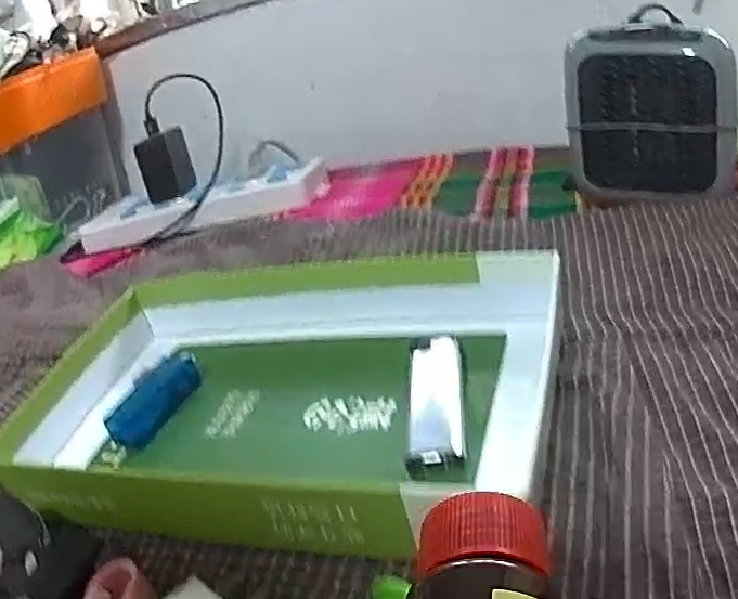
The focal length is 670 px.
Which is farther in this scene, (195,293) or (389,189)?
(389,189)

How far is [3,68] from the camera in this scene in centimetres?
66.7

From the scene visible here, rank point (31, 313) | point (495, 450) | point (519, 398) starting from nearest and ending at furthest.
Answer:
1. point (495, 450)
2. point (519, 398)
3. point (31, 313)

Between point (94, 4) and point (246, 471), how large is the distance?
764 millimetres

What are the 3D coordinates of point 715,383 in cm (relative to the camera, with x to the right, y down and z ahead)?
(14.3, 3.1, 24.9)

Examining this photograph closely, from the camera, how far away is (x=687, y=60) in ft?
1.23

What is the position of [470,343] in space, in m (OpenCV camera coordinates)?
(0.046, 0.020, 0.303)

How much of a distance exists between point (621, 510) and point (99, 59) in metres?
0.83

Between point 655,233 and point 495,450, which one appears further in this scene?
point 655,233

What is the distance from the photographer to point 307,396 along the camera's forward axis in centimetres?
29.8

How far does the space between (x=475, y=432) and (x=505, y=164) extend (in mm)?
389

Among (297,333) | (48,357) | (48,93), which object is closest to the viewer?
(297,333)

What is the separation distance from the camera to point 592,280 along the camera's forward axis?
0.34 m

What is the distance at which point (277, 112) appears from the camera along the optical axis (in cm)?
74.6

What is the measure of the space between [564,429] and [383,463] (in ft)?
0.23

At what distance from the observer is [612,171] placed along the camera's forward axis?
1.419ft

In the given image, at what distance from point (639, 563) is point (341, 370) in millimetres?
173

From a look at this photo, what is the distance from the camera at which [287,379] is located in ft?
1.03

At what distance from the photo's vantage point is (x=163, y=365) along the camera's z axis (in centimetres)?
32.5

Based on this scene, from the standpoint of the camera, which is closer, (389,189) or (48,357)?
(48,357)

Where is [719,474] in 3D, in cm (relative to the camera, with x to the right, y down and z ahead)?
(12.3, 5.9, 20.7)

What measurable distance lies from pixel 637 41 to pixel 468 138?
29.1cm

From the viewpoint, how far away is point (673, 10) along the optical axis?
21.04 inches
